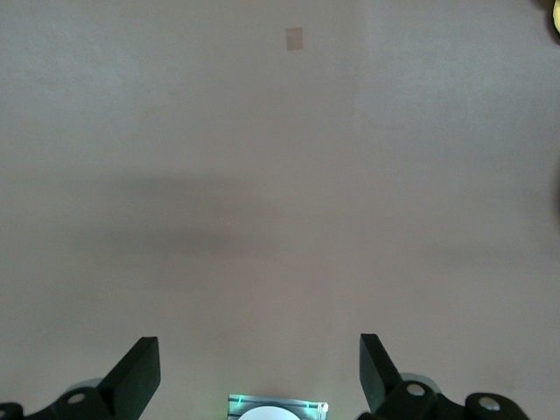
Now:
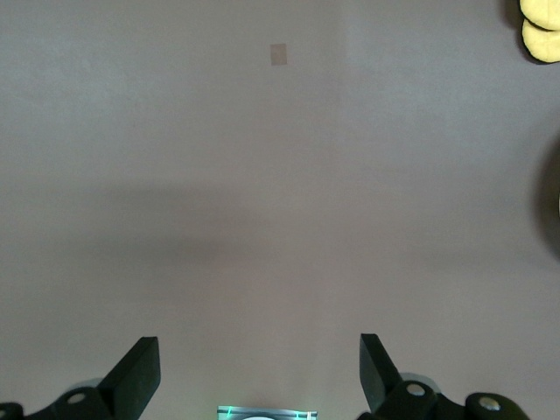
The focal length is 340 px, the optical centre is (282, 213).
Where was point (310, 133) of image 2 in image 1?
[325, 121]
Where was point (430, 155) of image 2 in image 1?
[449, 144]
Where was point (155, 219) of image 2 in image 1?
[167, 207]
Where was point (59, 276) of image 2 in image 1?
[72, 264]
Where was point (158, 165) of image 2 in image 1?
[171, 153]
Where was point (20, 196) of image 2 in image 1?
[34, 183]
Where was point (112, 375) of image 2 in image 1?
on the gripper
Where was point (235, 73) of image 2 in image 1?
[250, 59]
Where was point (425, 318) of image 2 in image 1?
[440, 312]
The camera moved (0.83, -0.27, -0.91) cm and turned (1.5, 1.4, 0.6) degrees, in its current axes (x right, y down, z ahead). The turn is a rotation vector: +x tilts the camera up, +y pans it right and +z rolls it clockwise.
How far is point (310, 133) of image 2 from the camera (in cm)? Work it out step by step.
Match in image 1: (325, 121)
Lens distortion: small
With the camera's turn undone = (325, 121) rotated by (-1.5, -1.4, -0.6) degrees = (315, 130)
Shift in x = 315 - 310 = 5 px, too small to triangulate
Depth ≈ 52.5 cm
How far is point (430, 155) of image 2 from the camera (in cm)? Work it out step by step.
Match in image 1: (449, 144)
Lens distortion: small
With the camera's turn undone = (449, 144) rotated by (-1.5, -1.4, -0.6) degrees = (437, 152)
Shift in x = 437 - 430 = 7 px, too small to triangulate
Depth ≈ 52.9 cm
